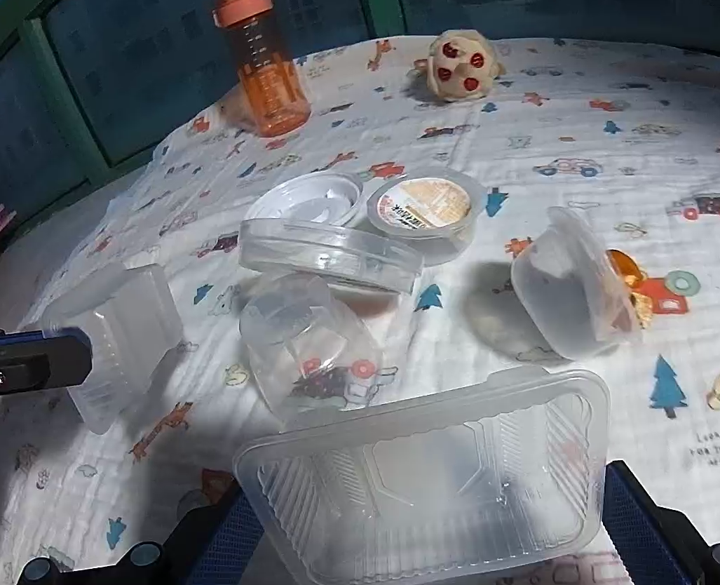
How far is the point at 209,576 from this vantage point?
0.071 meters

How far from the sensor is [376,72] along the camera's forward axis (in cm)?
56.0

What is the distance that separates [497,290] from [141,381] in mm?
181

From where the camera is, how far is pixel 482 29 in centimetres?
53.5

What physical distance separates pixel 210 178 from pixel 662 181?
0.465m

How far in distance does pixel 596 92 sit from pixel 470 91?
14.6cm

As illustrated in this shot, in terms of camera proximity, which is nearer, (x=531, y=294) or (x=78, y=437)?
(x=531, y=294)

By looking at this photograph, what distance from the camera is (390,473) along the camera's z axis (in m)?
0.102

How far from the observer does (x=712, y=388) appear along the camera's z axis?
0.137 metres

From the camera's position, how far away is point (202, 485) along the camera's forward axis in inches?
7.29

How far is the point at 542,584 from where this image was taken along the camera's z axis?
0.111 metres

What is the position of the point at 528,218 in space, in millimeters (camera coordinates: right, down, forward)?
(105, -49, 257)

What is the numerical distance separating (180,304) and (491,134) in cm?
29.7

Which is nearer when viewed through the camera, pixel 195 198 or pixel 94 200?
pixel 195 198

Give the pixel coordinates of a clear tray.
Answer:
(432, 537)

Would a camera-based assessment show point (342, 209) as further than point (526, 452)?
Yes

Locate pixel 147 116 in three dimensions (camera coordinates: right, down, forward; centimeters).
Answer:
(-40.0, -32.8, 68.2)

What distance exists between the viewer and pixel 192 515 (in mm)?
83
